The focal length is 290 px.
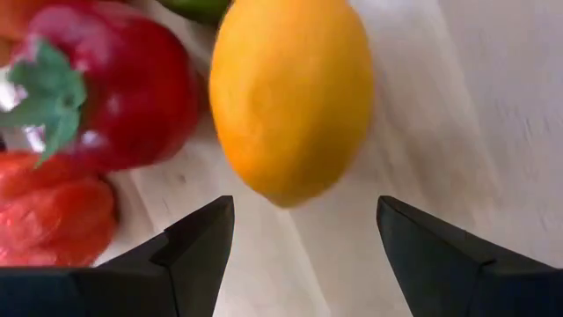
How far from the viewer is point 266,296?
16.0cm

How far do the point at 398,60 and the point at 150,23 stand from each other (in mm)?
101

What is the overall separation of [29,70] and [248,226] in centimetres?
11.1

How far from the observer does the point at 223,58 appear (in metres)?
0.086

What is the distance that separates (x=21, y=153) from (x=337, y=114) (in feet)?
0.560

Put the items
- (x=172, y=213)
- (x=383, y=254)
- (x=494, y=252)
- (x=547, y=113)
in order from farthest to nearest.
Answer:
(x=172, y=213)
(x=383, y=254)
(x=547, y=113)
(x=494, y=252)

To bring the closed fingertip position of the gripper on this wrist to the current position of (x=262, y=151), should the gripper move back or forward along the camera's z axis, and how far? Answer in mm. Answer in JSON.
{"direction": "back", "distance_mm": 26}

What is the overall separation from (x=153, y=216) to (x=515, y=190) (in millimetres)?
185

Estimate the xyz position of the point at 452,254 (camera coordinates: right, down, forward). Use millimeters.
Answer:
(40, 22, 67)

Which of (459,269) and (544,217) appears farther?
(544,217)

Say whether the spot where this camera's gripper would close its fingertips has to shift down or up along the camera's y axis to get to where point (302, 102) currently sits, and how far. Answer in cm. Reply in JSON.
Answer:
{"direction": "up", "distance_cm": 3.5}

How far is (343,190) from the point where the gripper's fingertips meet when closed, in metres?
0.032

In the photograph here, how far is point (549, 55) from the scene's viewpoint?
4.07 inches

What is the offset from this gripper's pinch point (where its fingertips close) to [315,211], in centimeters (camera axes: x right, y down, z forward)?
(0.6, 0.6, 3.2)

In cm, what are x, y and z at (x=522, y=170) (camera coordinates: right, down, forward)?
(9.6, 0.4, 11.2)

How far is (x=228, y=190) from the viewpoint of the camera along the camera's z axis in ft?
0.507

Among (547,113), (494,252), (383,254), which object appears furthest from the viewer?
(383,254)

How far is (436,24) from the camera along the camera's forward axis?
11.2cm

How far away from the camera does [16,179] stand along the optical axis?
0.135 metres

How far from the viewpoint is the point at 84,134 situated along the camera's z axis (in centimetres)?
9.8

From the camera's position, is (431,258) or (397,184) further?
(397,184)

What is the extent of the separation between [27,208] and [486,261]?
17.8 centimetres

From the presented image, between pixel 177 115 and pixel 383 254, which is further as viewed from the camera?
pixel 383 254

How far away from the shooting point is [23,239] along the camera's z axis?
0.431ft

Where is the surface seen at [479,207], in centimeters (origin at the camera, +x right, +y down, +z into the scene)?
(8.3, 2.0, 11.9)

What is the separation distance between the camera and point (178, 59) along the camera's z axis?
112mm

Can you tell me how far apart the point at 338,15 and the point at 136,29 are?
0.236 feet
